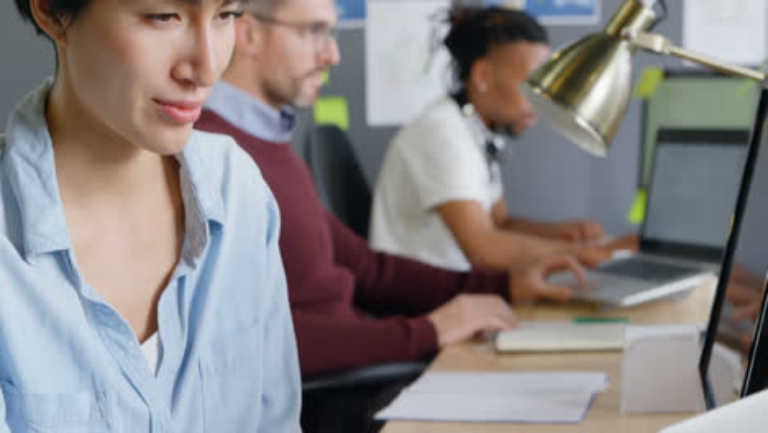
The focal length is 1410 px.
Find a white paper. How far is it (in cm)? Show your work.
Location: (498, 397)
Opposite edges: (376, 414), (606, 386)
Size in the image = √((606 − 376)² + (414 − 386)²) = 232 px
Physical size ≈ 29.4 cm
Distance = focal length × physical size / size in the image = 1410 × 29.4 / 232 = 178.7 cm
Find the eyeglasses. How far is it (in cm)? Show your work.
Location: (306, 30)
Opposite edges: (253, 15), (335, 40)
Size in the image = √((335 − 253)² + (40 − 15)²) = 86 px
Physical size ≈ 13.5 cm
Distance = focal length × physical size / size in the image = 1410 × 13.5 / 86 = 221.3 cm
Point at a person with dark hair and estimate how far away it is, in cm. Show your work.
Location: (468, 153)
Opposite edges: (452, 268), (494, 9)
Size in the image = √((494 − 452)² + (268 − 9)²) = 262 px
Physical size ≈ 52.1 cm
Distance = focal length × physical size / size in the image = 1410 × 52.1 / 262 = 280.4 cm
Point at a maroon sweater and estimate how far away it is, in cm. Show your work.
Location: (347, 274)
Opposite edges: (202, 117), (422, 356)
Size in the image = √((422 − 202)² + (356 − 117)²) = 325 px
Physical size ≈ 49.4 cm
Distance = focal length × physical size / size in the image = 1410 × 49.4 / 325 = 214.3 cm
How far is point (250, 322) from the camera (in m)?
1.727
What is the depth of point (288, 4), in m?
2.193
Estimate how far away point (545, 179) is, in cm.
339.5
